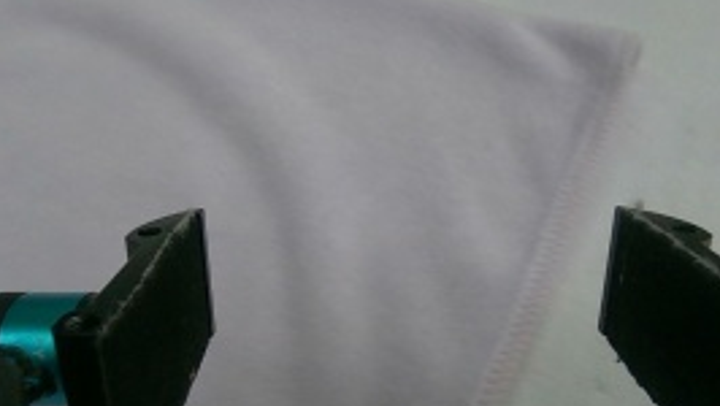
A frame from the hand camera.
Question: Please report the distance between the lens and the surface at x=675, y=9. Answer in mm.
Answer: 231mm

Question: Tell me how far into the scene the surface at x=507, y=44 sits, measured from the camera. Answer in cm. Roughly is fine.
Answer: 23cm

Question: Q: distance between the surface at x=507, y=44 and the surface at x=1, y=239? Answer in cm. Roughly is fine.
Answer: 19cm

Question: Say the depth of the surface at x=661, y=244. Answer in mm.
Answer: 88mm

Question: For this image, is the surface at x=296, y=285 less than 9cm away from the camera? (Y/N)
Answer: N

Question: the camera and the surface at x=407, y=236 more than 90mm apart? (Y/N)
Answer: Y

